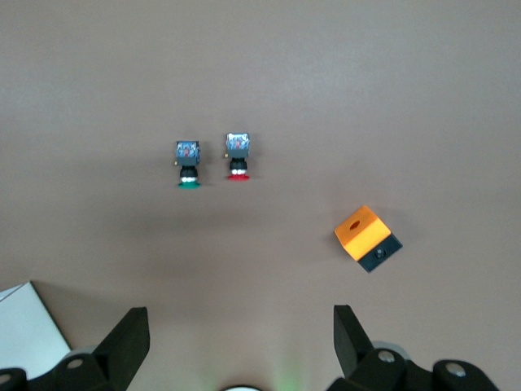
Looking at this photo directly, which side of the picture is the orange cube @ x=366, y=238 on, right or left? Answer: Right.
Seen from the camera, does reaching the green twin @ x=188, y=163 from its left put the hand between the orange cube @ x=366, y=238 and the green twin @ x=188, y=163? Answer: No.
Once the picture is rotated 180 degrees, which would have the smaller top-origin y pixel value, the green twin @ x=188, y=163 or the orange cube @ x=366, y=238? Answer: The orange cube.
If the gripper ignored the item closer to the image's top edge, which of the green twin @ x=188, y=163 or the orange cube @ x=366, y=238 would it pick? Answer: The orange cube.
